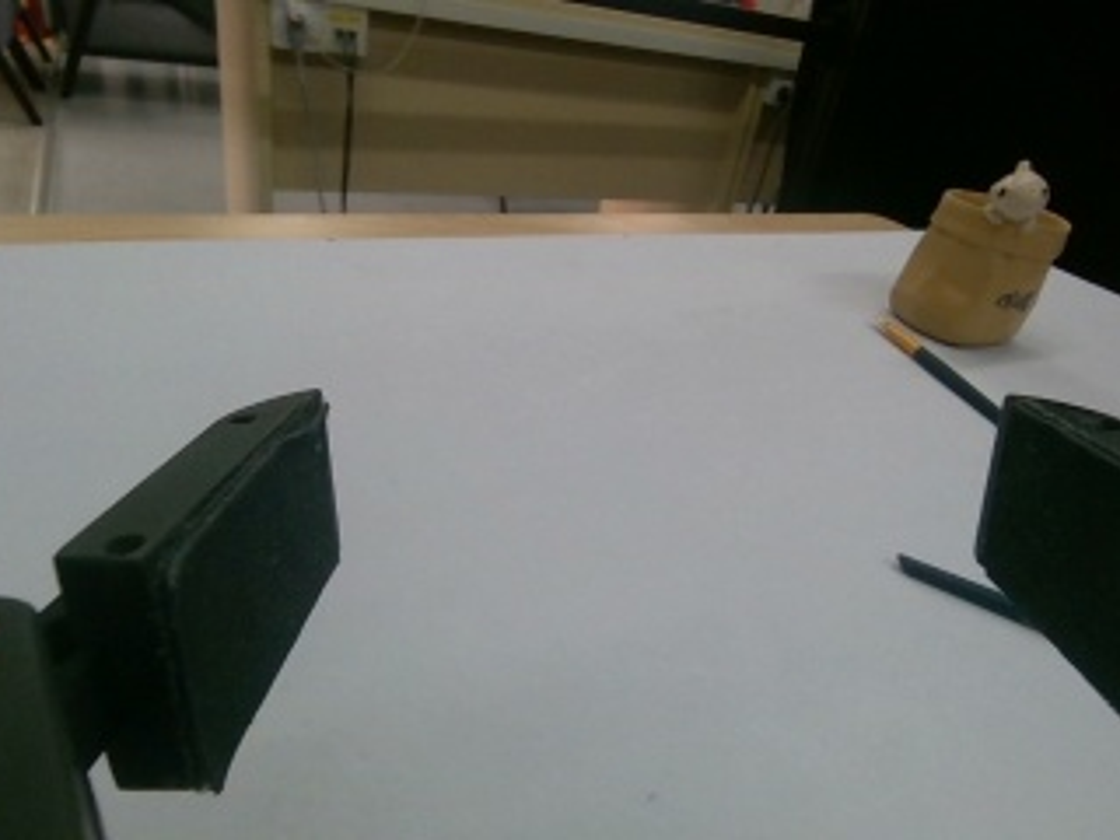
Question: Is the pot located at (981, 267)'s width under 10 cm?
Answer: Yes.

